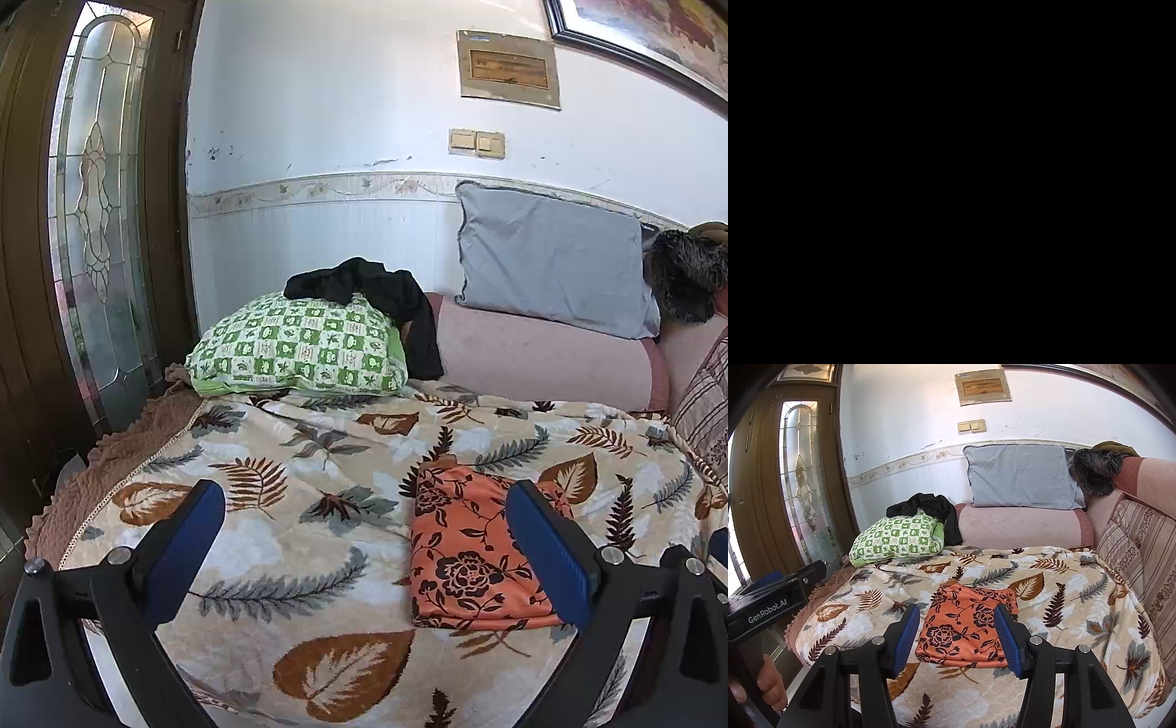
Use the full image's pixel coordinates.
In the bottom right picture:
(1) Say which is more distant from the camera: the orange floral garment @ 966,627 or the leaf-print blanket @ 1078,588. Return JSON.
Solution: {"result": "leaf-print blanket"}
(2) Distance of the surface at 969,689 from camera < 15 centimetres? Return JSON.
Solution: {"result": false}
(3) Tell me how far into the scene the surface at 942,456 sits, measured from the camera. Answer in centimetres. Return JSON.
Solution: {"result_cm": 94.8}
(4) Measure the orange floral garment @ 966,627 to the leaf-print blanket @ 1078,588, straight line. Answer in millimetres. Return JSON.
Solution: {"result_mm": 429}
